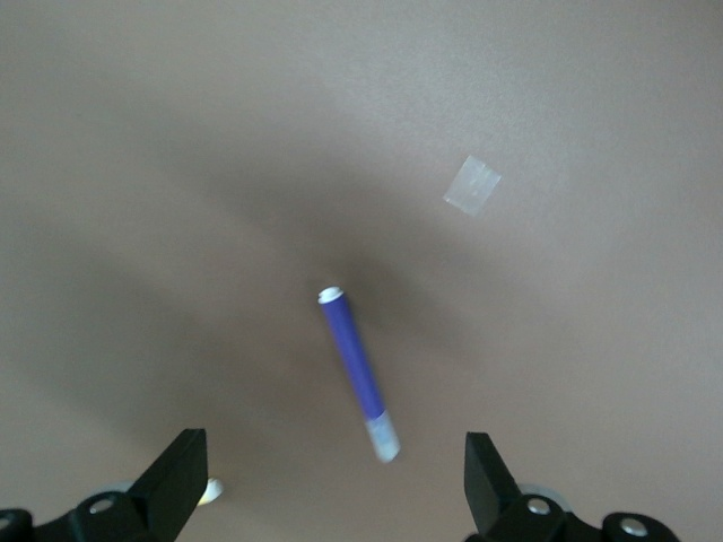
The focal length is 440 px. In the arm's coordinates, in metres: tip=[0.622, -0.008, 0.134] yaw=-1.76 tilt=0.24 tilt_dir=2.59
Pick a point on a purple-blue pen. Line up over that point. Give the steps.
Purple-blue pen: at (332, 299)
Where the gripper would land: (366, 307)
Error right in the image ≈ -0.022 m
Error up in the image ≈ 0.007 m
Image right, in the arm's axes = (cos(yaw), sin(yaw)) = (cos(-1.76), sin(-1.76)) = (-0.188, -0.982)
Image up, in the arm's axes = (-sin(yaw), cos(yaw)) = (0.982, -0.188)
Move = error right * image right + error up * image up = -0.022 * (-0.188, -0.982) + 0.007 * (0.982, -0.188) = (0.011, 0.020) m
New position = tip + move = (0.622, -0.008) + (0.011, 0.020) = (0.633, 0.012) m
Distance to move = sqrt(0.011^2 + 0.020^2) = 0.023 m
Lined up before the move (within 0.02 m)? 0.023 >= 0.02, so no
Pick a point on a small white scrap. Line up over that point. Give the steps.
Small white scrap: at (476, 181)
Where the gripper would land: (366, 307)
Error right in the image ≈ 0.068 m
Error up in the image ≈ 0.082 m
Image right, in the arm's axes = (cos(yaw), sin(yaw)) = (cos(-1.76), sin(-1.76)) = (-0.188, -0.982)
Image up, in the arm's axes = (-sin(yaw), cos(yaw)) = (0.982, -0.188)
Move = error right * image right + error up * image up = 0.068 * (-0.188, -0.982) + 0.082 * (0.982, -0.188) = (0.068, -0.082) m
New position = tip + move = (0.622, -0.008) + (0.068, -0.082) = (0.690, -0.090) m
Distance to move = sqrt(0.068^2 + (-0.082)^2) = 0.107 m
Lined up before the move (within 0.02 m)? 0.107 >= 0.02, so no
